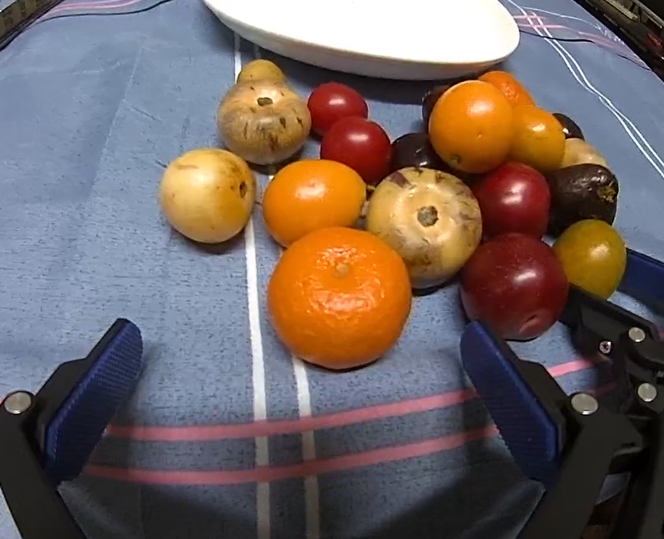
Quick one: point x=53, y=310 or the empty white plate at x=358, y=3, which is farther out from the camera? Answer in a sentence. Write "N/A" for anything that's not in the picture.
Between the empty white plate at x=358, y=3 and point x=53, y=310, the object deeper in the scene is the empty white plate at x=358, y=3.
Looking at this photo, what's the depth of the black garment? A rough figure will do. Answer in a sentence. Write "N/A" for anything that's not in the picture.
N/A
Say the depth of the big orange. A rough figure will do. Answer in a sentence. Write "N/A" for anything that's not in the picture.
The image puts the big orange at a depth of 11 cm.
Which of point x=581, y=192 and point x=315, y=366 is at the greater distance from the camera? Answer in a sentence.
Of point x=581, y=192 and point x=315, y=366, the one with the larger depth is point x=581, y=192.
What distance separates point x=255, y=352 from point x=419, y=399? A rough figure will do. Answer in a sentence.
Between point x=255, y=352 and point x=419, y=399, the distance is 6 cm.
